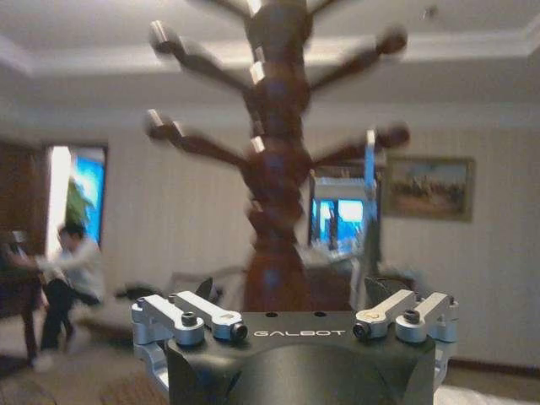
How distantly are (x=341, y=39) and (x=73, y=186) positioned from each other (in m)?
3.41

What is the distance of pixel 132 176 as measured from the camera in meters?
3.78

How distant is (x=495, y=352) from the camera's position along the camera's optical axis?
3.08 metres

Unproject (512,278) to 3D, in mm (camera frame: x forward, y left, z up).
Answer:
(3096, -2270, -670)

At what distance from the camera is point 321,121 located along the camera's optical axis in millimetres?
3454

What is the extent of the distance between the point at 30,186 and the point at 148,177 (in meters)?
1.44

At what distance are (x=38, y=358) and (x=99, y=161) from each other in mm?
2140

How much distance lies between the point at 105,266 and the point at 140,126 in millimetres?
1635

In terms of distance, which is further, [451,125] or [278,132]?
[451,125]

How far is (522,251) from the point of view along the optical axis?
3.10m

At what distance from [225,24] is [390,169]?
2041mm

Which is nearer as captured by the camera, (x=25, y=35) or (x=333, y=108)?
(x=25, y=35)

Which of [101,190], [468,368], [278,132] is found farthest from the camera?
[101,190]

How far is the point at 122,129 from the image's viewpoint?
382.4 cm

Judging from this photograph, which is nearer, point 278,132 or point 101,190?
point 278,132

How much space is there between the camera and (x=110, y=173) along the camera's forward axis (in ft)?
12.57

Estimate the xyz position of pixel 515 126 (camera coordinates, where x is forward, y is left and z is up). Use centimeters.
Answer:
(315.5, -233.7, 77.2)

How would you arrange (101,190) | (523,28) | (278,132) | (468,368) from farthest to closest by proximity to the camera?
(101,190)
(468,368)
(523,28)
(278,132)

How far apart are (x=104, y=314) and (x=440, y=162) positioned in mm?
3488

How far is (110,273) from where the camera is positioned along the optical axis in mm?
3772

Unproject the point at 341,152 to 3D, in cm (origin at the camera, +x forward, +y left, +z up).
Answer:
(36.1, -7.6, 5.9)

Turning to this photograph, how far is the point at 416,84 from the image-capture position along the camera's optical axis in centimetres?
282.3

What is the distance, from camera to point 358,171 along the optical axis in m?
3.35
